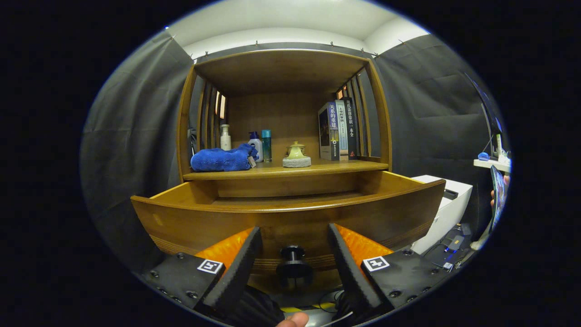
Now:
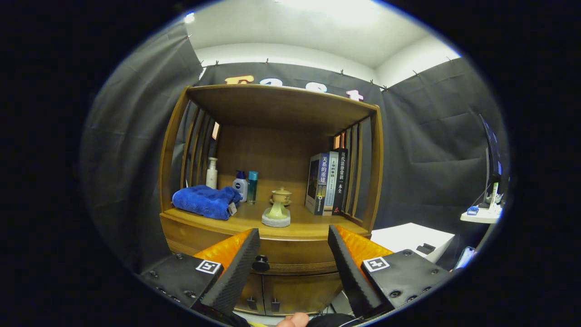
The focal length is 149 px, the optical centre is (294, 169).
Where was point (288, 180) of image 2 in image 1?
[300, 135]
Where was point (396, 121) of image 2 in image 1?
[393, 82]
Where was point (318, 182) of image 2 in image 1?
[330, 128]
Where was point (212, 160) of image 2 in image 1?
[224, 126]
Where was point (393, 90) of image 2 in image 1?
[384, 56]
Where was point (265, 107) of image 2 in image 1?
[268, 70]
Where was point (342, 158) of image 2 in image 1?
[348, 105]
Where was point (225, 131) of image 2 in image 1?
[232, 103]
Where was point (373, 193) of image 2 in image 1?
[383, 127]
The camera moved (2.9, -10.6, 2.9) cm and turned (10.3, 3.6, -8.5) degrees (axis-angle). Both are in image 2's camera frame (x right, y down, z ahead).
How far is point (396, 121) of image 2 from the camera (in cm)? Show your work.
Match in image 1: (393, 82)
Lens distortion: too large to triangulate
Depth ≈ 118.3 cm
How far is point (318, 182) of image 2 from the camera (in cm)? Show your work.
Match in image 1: (330, 128)
Lens distortion: too large to triangulate
Depth ≈ 50.9 cm
